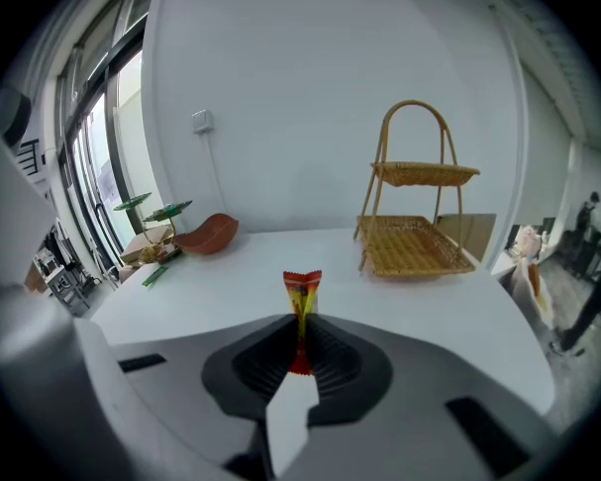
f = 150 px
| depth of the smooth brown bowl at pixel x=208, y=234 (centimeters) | 57 |
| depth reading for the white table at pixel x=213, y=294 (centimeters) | 32 |
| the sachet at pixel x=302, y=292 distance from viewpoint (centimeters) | 11 |
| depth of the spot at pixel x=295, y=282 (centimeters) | 12 |
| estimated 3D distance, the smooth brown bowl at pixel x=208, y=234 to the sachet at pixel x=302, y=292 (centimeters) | 60 |
